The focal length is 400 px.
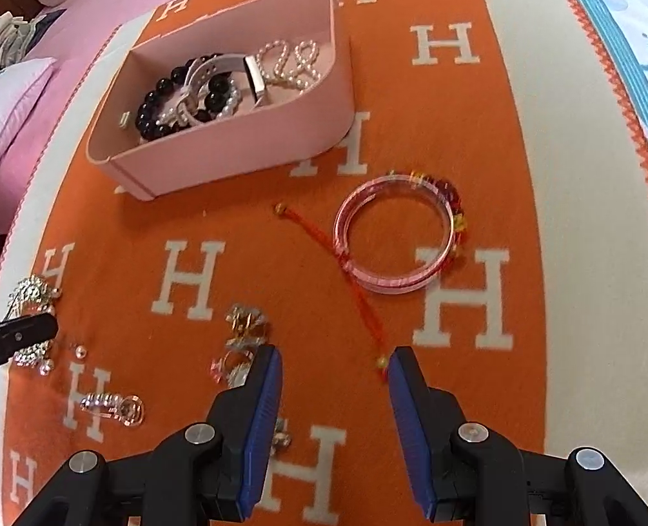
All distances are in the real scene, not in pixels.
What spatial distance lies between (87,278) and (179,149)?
0.404 ft

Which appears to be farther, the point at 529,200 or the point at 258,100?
the point at 258,100

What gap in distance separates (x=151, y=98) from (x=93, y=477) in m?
0.298

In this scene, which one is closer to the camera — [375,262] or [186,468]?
[186,468]

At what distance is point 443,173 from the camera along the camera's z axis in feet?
0.639

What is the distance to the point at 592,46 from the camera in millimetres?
195

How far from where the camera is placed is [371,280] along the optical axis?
0.184 metres

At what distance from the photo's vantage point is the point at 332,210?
20.7cm

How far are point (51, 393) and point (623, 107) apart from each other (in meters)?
0.421

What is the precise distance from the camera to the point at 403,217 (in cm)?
19.2

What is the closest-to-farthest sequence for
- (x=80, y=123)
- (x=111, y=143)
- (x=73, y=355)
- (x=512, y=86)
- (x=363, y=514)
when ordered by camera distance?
(x=363, y=514)
(x=512, y=86)
(x=73, y=355)
(x=111, y=143)
(x=80, y=123)

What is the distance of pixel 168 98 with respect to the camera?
0.294 meters

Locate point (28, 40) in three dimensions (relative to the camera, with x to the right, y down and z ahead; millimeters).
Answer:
(-1207, -902, 1085)

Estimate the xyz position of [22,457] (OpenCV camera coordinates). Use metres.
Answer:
(-0.237, 0.152, 0.215)

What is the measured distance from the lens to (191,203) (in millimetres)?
241

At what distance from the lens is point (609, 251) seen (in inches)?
6.02

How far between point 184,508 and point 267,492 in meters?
0.123

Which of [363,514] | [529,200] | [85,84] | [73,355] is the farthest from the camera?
[85,84]

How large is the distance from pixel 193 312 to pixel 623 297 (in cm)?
21.9

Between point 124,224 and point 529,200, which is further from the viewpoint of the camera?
point 124,224

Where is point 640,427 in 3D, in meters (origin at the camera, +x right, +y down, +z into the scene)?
(0.137, 0.072, 0.120)

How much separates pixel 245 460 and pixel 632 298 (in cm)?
17.3

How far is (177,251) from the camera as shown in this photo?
0.754 ft
